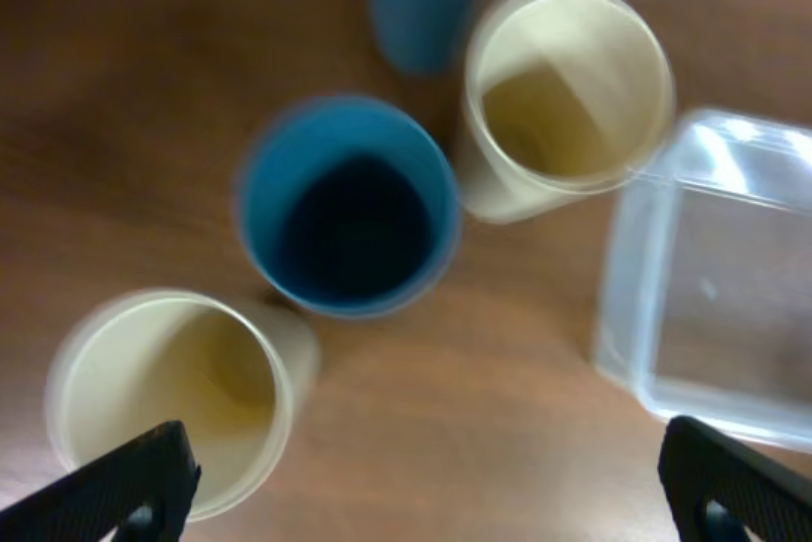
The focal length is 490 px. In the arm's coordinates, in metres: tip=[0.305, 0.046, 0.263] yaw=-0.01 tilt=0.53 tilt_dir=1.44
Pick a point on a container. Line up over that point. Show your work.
Container: at (754, 341)
Where the gripper would land: (405, 342)
Gap right in the image ≈ 0.281 m
Gap up in the image ≈ 0.001 m
Image right, in the arm's axes = (cos(yaw), sin(yaw)) = (cos(-0.01), sin(-0.01)) = (1.000, -0.010)
Image up, in the arm's axes = (-sin(yaw), cos(yaw)) = (0.010, 1.000)
Move = gap right * image right + gap up * image up = 0.281 * (1.000, -0.010) + 0.001 * (0.010, 1.000) = (0.281, -0.002) m
Target = tip + move = (0.305, 0.046) + (0.281, -0.002) = (0.586, 0.044) m
Distance to move = sqrt(0.281^2 + (-0.002)^2) = 0.281 m
Already lined up (within 0.02 m)? 0.281 >= 0.02, so no
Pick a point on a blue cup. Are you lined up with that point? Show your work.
Blue cup: at (420, 24)
Where the gripper would land: (405, 342)
Gap right in the image ≈ 0.009 m
Gap up in the image ≈ 0.245 m
Image right, in the arm's axes = (cos(yaw), sin(yaw)) = (cos(-0.01), sin(-0.01)) = (1.000, -0.010)
Image up, in the arm's axes = (-sin(yaw), cos(yaw)) = (0.010, 1.000)
Move = gap right * image right + gap up * image up = 0.009 * (1.000, -0.010) + 0.245 * (0.010, 1.000) = (0.011, 0.245) m
Target = tip + move = (0.305, 0.046) + (0.011, 0.245) = (0.316, 0.291) m
Distance to move = sqrt(0.011^2 + 0.245^2) = 0.245 m
Lined up (within 0.02 m)? 0.245 >= 0.02, so no
